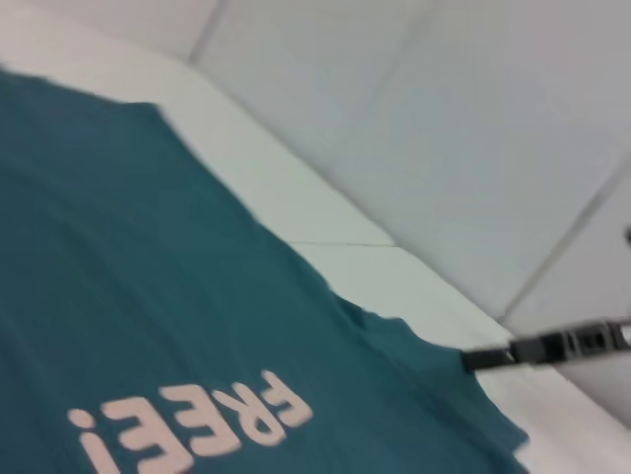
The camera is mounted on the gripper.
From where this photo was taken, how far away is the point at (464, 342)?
722 mm
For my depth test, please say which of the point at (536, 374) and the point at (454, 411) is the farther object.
the point at (536, 374)
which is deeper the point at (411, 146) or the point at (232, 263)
the point at (411, 146)
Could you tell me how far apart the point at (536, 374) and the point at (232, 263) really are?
442 mm
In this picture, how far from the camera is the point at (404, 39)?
932 mm
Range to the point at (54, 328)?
357 mm
